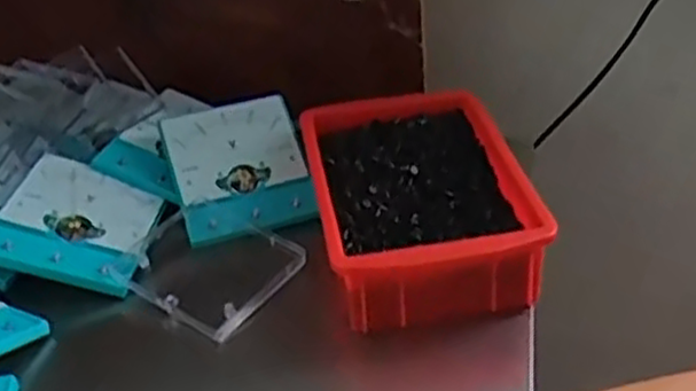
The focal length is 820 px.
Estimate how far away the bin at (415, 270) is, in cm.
55.8
